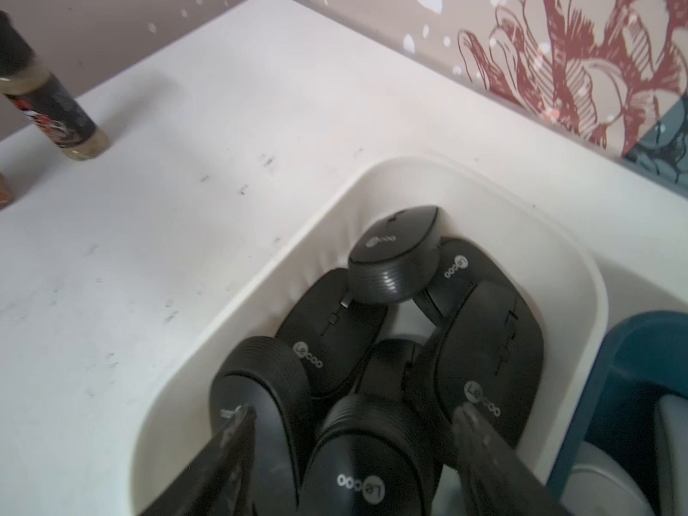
What's the distance from my viewpoint to the point at 529,246? (Unit: mm)
Answer:
187
Is the point at 193,77 in excess of 210 millimetres from the lens?
Answer:
yes
How far into the scene is the point at 157,167, counting from the camera? (Unit: mm)
Answer:
290
distance from camera to the point at 473,271? (Unit: mm)
Answer:
196
Which object, the point at 226,48 or the point at 116,142, has more distance to the camera?
Answer:
point at 226,48
What's the distance from my viewpoint to the point at 684,120? (Unit: mm)
Answer:
254
What is the direct line distance between the point at 473,271 and the point at 529,246? (Unit: mm)
Answer:
39
